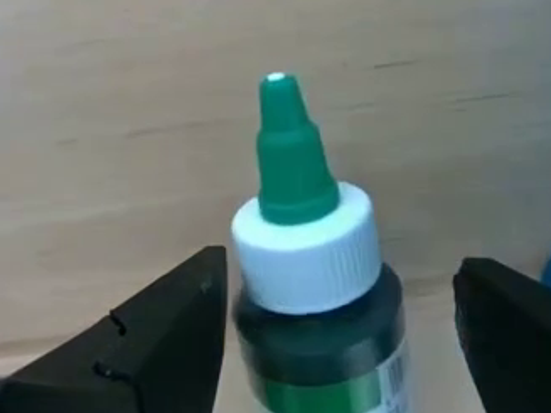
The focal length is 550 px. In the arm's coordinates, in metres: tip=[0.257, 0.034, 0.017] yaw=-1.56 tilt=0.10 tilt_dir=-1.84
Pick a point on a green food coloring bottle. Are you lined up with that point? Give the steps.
Green food coloring bottle: pixel (319, 361)
Spot straight below the gripper: (348, 273)
Offset right in the picture ≈ -0.009 m
Offset up in the picture ≈ -0.003 m
Picture right, in the arm's axes = (cos(yaw), sin(yaw)) = (cos(-1.56), sin(-1.56)) = (0.011, -1.000)
Picture up, in the arm's axes = (-sin(yaw), cos(yaw)) = (1.000, 0.011)
Move = offset right * picture right + offset up * picture up = -0.009 * (0.011, -1.000) + (-0.003) * (1.000, 0.011) = (-0.003, 0.009) m
Target = tip + move = (0.257, 0.034) + (-0.003, 0.009) = (0.254, 0.043) m
Length of the move = sqrt((-0.003)^2 + 0.009^2) = 0.009 m
Lined up (within 0.02 m)? 0.009 < 0.02, so yes
